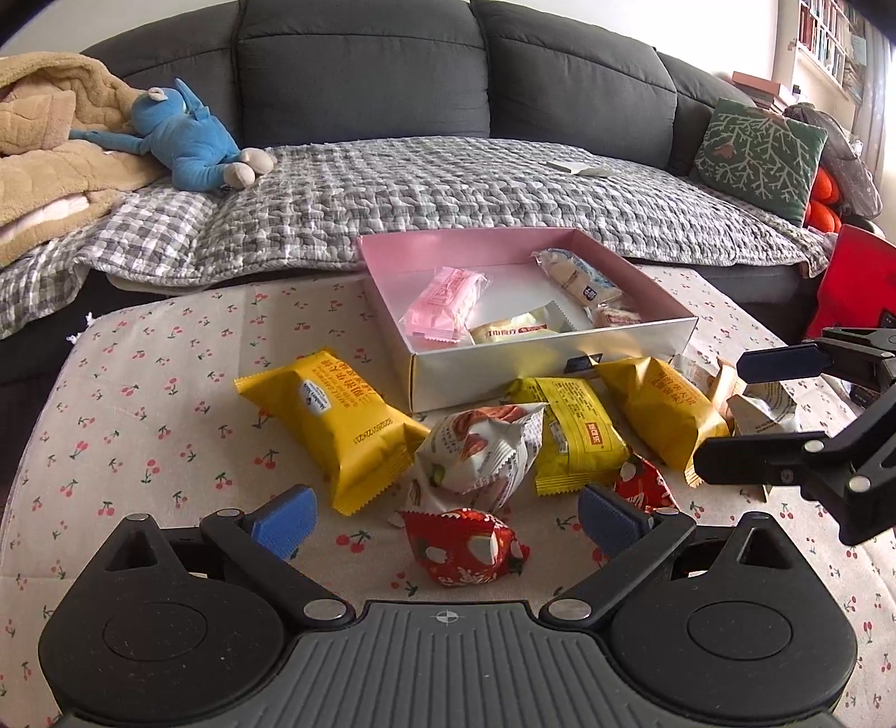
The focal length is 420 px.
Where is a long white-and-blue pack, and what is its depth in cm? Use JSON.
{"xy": [576, 275], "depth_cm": 39.9}
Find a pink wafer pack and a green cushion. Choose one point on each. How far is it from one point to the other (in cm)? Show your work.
Pink wafer pack: at (445, 302), depth ≈ 31.6 cm
Green cushion: at (759, 158), depth ≈ 79.5 cm
Gap across the image ≈ 104.8 cm
Depth gap = 79.5 - 31.6 = 47.9 cm
Straight-line distance = √(gap across the image² + depth gap²) = √(104.8² + 47.9²) = 115.2 cm
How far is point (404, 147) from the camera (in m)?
0.711
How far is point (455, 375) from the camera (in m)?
0.258
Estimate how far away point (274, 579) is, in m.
0.067
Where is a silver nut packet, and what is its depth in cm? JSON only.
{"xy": [482, 449], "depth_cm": 18.6}
